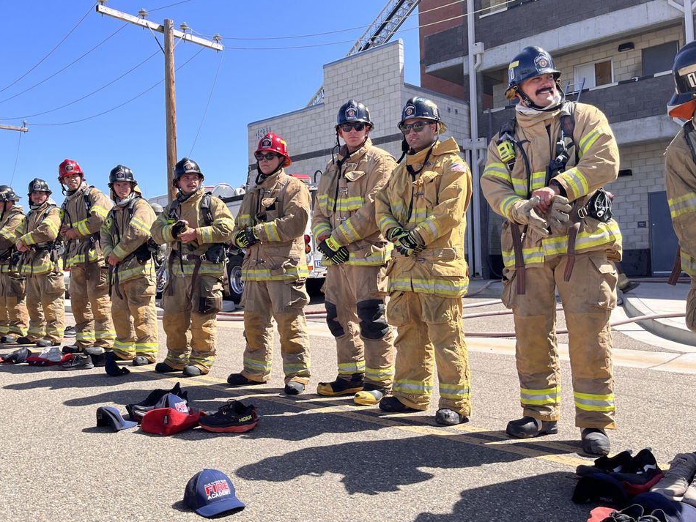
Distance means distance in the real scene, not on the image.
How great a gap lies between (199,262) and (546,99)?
3974mm

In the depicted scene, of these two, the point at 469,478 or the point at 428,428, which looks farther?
the point at 428,428

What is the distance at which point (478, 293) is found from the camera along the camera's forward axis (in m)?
15.1

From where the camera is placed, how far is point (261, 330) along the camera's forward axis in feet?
19.5

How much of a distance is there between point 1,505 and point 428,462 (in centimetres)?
222

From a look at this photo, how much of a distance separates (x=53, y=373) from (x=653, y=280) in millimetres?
14539

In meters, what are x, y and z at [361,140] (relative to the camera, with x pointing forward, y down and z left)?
(5.42, -1.02, -0.11)

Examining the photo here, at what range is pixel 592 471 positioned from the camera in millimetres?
3211

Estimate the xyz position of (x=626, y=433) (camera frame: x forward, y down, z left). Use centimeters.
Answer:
(419, 109, -177)

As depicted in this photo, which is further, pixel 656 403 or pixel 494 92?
pixel 494 92

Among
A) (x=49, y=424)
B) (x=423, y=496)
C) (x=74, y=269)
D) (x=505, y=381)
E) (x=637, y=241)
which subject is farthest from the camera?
(x=637, y=241)

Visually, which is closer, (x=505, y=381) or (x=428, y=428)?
(x=428, y=428)

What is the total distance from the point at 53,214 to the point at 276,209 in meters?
4.34

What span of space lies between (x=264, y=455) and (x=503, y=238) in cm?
199

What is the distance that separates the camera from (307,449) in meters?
3.93

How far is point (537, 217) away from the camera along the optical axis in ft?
12.0

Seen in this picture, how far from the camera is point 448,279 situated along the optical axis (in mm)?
4331

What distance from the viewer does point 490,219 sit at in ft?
68.0

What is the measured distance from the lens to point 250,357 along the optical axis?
6040 mm

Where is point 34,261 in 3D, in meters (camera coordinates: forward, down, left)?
(8.58, 0.00, 4.29)

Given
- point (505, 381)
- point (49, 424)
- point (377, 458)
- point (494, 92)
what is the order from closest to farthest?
point (377, 458) < point (49, 424) < point (505, 381) < point (494, 92)

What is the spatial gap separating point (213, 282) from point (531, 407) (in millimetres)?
3643

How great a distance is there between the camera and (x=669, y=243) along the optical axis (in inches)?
717
